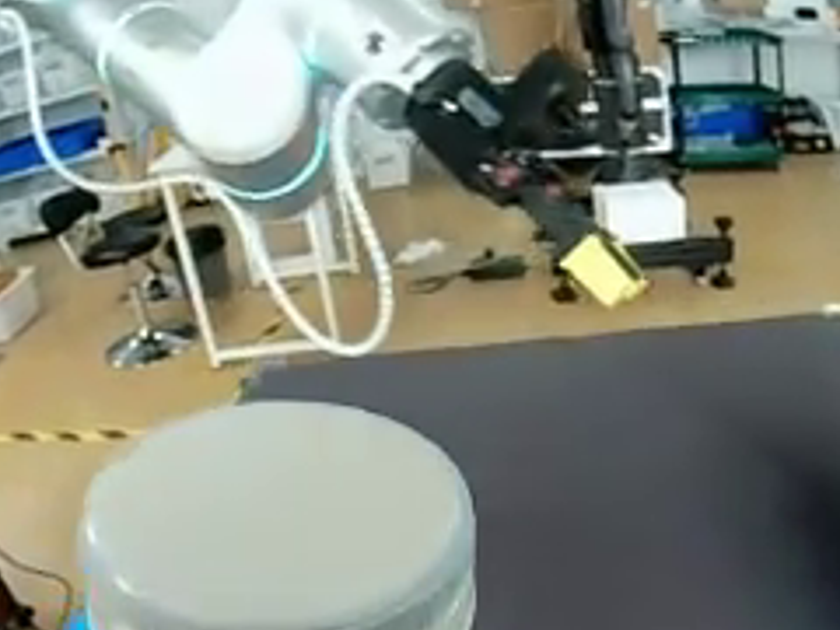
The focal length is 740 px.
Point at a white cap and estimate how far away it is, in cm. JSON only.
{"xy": [274, 547], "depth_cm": 7.6}
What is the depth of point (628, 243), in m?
2.40
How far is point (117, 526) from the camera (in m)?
0.08
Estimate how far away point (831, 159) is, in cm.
332.6
